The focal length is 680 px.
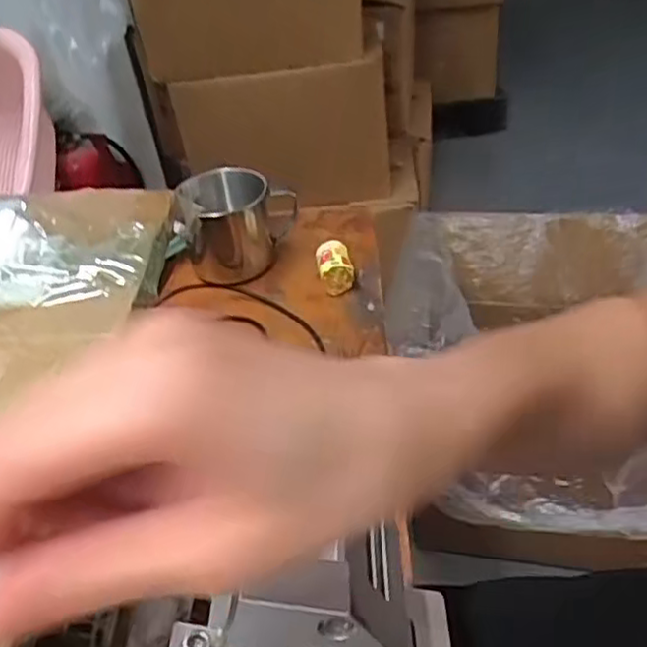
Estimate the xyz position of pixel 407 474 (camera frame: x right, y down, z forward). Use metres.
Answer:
(0.021, 0.038, 0.173)

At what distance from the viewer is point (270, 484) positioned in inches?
5.87

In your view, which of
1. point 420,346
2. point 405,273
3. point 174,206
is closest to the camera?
point 174,206

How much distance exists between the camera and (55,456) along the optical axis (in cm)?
13.4

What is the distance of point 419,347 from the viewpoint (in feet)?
2.942

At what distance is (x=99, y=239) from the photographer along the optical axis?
12.84 inches

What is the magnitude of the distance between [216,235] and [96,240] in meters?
0.197

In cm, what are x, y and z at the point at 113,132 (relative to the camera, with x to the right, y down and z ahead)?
(-53.7, -48.9, 174.5)

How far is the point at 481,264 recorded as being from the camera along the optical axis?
3.709 ft

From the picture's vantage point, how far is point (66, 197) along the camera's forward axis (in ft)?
1.173

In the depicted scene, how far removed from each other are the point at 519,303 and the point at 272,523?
3.616ft

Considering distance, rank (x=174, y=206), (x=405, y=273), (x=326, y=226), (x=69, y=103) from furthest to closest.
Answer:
(x=69, y=103)
(x=405, y=273)
(x=326, y=226)
(x=174, y=206)

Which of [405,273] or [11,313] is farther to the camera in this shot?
[405,273]

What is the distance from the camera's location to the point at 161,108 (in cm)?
170.6

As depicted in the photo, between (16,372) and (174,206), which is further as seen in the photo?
(174,206)

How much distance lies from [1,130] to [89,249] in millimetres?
348

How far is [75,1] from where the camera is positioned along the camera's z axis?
116.6 centimetres

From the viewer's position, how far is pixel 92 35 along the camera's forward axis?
123.2cm

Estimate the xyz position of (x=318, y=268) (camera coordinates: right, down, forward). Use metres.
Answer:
(-0.004, -0.043, 0.533)

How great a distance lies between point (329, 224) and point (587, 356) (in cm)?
35.8

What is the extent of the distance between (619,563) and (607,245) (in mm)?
498

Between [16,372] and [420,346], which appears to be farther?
[420,346]

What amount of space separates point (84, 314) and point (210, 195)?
270mm
